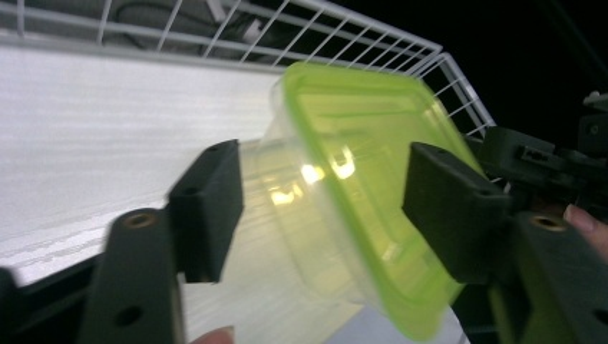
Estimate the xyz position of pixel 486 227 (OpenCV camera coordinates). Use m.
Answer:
(0.047, 0.014, 0.079)

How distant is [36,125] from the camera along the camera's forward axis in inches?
10.81

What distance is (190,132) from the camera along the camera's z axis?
0.375 meters

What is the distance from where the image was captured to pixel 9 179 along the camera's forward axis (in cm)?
24.5

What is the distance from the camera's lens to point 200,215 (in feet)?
0.263

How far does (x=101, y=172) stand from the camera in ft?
0.951

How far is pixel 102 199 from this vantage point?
27.9 cm

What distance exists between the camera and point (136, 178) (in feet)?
1.013

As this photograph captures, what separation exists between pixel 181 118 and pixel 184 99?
1.20 inches

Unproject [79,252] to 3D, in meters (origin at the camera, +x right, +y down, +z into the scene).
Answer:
(-0.182, 0.065, 0.250)

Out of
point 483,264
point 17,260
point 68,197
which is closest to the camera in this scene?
point 483,264

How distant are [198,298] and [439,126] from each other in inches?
10.11

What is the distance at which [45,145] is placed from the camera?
0.271 meters

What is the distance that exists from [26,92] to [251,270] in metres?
0.271

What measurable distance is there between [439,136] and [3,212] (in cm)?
33.3

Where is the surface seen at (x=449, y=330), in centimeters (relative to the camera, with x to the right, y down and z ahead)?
(24.5, 26.7, 52.1)

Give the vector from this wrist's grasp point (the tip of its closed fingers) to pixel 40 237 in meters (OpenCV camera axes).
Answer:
(-0.210, 0.055, 0.133)

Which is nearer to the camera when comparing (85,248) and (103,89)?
(85,248)

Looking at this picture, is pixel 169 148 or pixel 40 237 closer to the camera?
pixel 40 237

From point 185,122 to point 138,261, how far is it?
344 mm

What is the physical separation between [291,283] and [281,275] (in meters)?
0.016

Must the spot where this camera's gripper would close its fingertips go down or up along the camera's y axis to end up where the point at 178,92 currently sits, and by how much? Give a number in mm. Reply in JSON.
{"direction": "up", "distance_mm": 96}

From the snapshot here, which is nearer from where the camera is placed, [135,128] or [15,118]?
[15,118]

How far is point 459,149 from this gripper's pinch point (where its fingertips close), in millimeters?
169

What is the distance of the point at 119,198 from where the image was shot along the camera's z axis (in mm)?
289

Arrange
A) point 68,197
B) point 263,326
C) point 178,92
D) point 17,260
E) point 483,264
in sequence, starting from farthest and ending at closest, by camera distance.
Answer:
1. point 178,92
2. point 263,326
3. point 68,197
4. point 17,260
5. point 483,264

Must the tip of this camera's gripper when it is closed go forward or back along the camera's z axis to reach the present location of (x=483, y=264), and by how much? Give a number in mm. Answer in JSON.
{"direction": "back", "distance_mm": 23}
